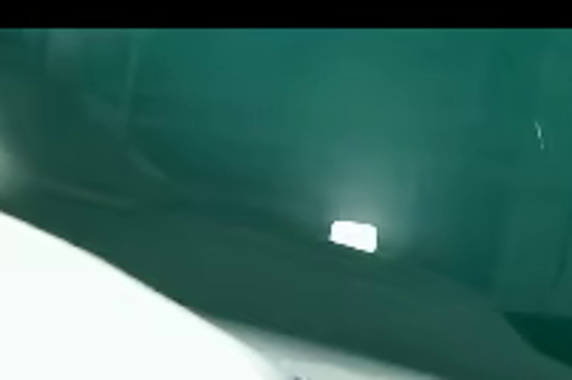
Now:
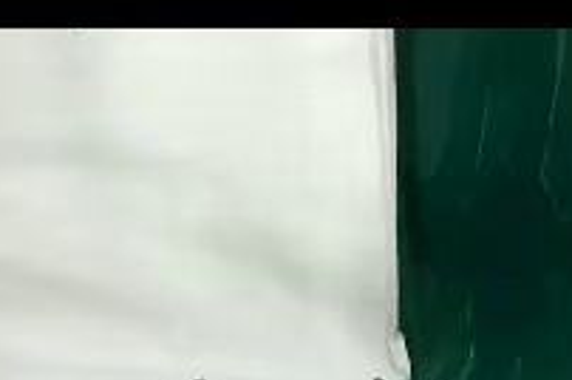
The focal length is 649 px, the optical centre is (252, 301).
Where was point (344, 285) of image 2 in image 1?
out of view
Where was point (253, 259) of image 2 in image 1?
out of view
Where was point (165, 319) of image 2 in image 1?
out of view
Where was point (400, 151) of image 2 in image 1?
out of view
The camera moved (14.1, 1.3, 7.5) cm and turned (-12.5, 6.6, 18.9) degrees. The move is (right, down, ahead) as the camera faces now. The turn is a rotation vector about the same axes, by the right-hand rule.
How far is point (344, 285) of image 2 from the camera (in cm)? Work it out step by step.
In image 1: out of view, so can't triangulate
Depth ≈ 21.1 cm
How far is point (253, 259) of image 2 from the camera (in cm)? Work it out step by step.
In image 1: out of view, so can't triangulate
Depth ≈ 21.7 cm
